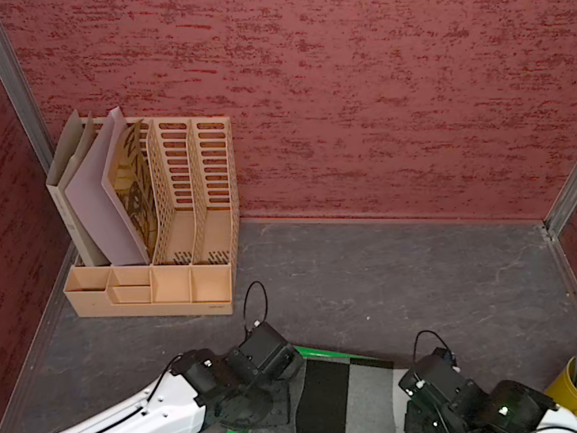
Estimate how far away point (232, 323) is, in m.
1.049
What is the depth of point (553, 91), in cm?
100.0
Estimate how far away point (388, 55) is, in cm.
93.8
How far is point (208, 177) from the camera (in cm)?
116.4
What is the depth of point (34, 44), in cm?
92.8
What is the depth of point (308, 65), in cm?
95.3
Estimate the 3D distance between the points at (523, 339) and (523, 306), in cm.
7.9
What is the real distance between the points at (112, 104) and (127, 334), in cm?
47.2
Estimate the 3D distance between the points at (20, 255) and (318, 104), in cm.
68.3
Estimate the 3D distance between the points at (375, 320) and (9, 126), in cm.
82.9
